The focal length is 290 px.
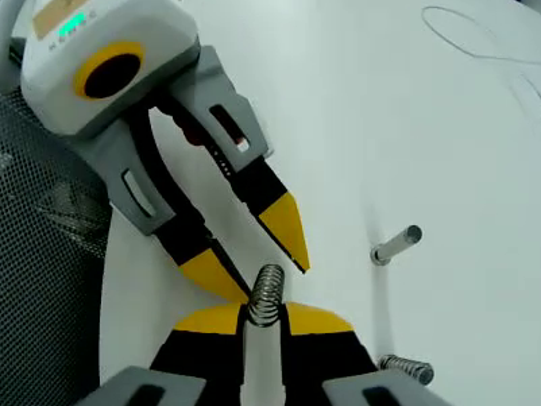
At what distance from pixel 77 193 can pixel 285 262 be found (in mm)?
185

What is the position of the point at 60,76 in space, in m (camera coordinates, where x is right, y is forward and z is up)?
(-0.065, 0.063, 0.037)

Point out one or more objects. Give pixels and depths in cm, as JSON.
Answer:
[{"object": "spring", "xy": [266, 294], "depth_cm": 13.4}]

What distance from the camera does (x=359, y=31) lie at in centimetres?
31.7

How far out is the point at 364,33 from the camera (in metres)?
0.315

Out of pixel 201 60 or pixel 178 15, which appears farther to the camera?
pixel 201 60

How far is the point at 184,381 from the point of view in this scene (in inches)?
2.18

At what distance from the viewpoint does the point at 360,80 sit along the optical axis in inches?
10.97

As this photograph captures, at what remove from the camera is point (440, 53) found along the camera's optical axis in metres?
0.306

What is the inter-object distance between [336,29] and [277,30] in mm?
81

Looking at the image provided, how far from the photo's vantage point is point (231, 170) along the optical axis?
140mm

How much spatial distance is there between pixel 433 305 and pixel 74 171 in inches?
12.54

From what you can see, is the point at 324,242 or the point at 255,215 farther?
the point at 324,242

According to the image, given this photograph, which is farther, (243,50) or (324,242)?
(243,50)

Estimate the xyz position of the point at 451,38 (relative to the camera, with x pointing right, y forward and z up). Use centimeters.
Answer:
(28.9, 32.5, 24.7)

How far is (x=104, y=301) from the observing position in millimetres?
193

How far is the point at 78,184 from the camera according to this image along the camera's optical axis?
0.210 meters

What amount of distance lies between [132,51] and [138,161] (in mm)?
61
